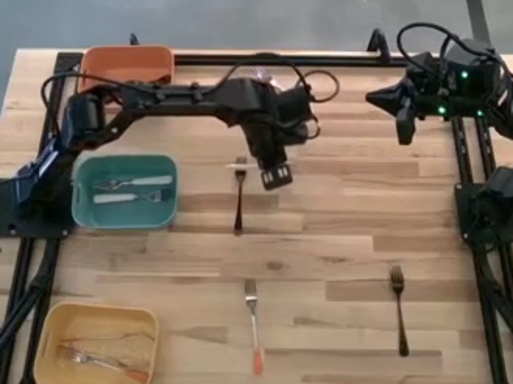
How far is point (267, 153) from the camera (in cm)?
95.6
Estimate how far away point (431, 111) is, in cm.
82.5
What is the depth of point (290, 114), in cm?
87.1
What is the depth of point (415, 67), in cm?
78.7
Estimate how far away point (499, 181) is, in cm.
90.8
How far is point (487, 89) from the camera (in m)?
0.75
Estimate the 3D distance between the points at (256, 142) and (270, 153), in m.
0.05
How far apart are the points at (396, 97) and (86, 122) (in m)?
0.50
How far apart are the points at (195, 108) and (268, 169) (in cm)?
22.1
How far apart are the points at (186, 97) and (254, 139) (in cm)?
19.0
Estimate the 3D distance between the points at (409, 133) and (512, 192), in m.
0.25
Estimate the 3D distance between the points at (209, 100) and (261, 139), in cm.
16.2
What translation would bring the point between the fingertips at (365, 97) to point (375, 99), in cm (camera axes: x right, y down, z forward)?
1.3, 0.4, -1.8
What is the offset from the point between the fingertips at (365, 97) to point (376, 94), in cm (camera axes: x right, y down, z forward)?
1.5, -0.4, -1.8
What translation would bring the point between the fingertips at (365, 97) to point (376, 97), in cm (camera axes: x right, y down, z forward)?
1.4, 0.2, -2.4
